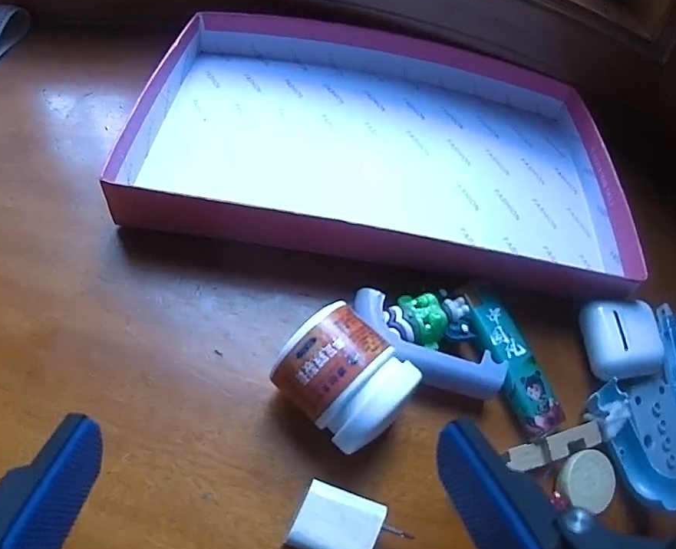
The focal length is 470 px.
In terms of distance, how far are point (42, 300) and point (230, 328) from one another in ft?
0.299

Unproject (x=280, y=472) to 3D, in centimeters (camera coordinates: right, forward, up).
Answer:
(-2.0, 16.8, -7.6)

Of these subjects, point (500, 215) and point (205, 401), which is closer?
point (205, 401)

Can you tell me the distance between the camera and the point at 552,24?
266 millimetres

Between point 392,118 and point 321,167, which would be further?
point 392,118

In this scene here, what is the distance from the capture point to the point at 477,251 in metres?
0.201

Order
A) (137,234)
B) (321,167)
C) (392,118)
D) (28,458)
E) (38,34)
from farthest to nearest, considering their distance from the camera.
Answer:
(38,34) > (392,118) > (321,167) > (137,234) > (28,458)

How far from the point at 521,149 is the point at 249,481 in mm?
259

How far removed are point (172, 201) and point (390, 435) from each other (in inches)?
5.26

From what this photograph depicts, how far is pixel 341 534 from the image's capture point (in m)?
0.136

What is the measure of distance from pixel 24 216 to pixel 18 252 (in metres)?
0.024

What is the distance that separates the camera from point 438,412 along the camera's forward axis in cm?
19.1

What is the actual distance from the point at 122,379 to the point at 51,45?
11.75 inches

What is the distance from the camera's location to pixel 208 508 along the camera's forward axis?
15.5cm

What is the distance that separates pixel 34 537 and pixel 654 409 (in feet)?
0.863

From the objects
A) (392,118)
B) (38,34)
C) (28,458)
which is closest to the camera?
(28,458)

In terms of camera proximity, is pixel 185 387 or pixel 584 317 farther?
pixel 584 317

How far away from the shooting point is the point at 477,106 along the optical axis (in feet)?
1.013

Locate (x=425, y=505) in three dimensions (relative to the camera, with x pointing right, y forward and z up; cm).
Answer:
(3.7, 16.9, -9.1)

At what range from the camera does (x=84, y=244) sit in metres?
0.205

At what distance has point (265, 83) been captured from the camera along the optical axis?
11.21 inches

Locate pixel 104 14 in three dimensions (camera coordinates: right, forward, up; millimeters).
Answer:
(-182, 310, 219)

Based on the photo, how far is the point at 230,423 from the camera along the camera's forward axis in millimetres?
174
